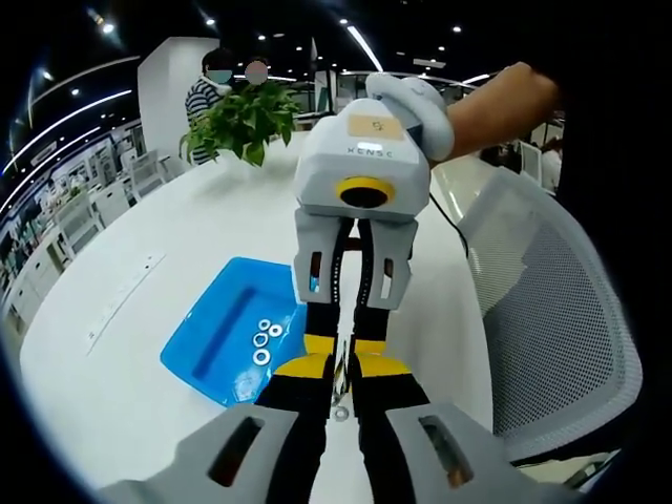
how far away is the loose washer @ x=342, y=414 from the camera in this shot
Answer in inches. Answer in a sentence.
The estimated depth of the loose washer @ x=342, y=414 from the camera is 7 in.
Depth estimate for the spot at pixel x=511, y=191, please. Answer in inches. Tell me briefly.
The spot at pixel x=511, y=191 sits 12 in from the camera.
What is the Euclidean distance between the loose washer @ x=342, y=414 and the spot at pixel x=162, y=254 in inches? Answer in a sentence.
A string stretched from the loose washer @ x=342, y=414 to the spot at pixel x=162, y=254 would measure 18 in.
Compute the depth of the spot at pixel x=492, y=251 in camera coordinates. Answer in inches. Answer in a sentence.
From the viewpoint of this photo, the spot at pixel x=492, y=251 is 13 in away.
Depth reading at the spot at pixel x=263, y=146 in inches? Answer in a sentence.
The spot at pixel x=263, y=146 lies at roughly 22 in from the camera.
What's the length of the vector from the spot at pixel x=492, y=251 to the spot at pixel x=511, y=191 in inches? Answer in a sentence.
The distance of the spot at pixel x=492, y=251 from the spot at pixel x=511, y=191 is about 5 in.
